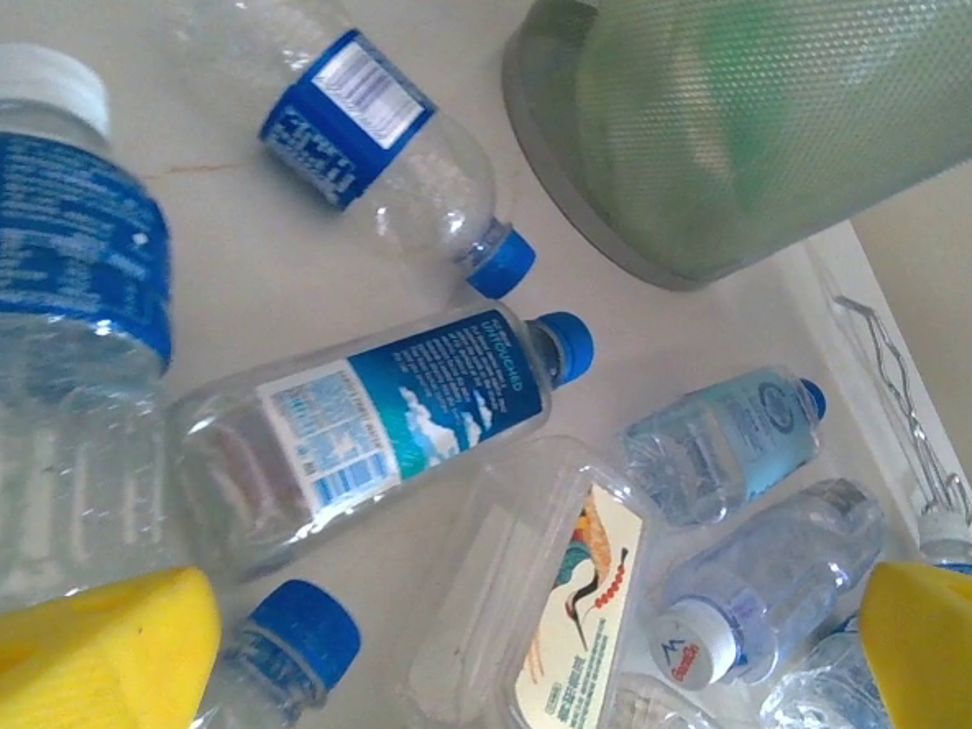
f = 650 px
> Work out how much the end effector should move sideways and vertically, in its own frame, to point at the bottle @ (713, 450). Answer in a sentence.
Move the gripper 7.8 centimetres right and 8.4 centimetres down.
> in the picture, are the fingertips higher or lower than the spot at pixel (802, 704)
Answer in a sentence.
In the picture, the fingertips appear higher than the spot at pixel (802, 704).
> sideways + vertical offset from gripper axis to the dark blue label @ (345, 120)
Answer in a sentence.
It's 6.7 centimetres left and 4.9 centimetres up.
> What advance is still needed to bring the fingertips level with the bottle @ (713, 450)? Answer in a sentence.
It's 16.4 centimetres.
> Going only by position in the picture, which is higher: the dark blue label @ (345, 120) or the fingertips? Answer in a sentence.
The dark blue label @ (345, 120) is higher in the picture.
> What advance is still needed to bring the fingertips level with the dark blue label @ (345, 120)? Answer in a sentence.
It's 17.1 centimetres.
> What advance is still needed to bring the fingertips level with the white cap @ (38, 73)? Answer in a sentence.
It's 11.5 centimetres.
